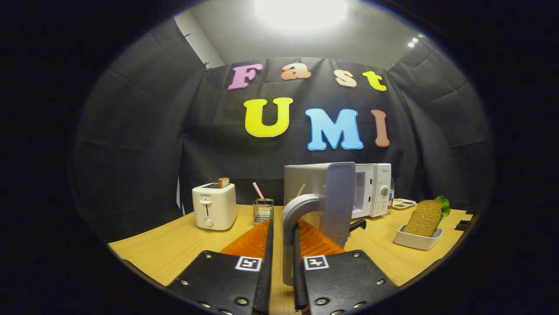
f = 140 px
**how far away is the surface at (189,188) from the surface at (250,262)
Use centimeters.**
94.4 cm

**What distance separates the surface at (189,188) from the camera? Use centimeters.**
78.4 cm

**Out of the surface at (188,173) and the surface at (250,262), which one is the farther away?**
the surface at (188,173)

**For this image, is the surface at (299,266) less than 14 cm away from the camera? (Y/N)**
Y

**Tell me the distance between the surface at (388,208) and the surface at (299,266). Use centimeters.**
58.8 cm

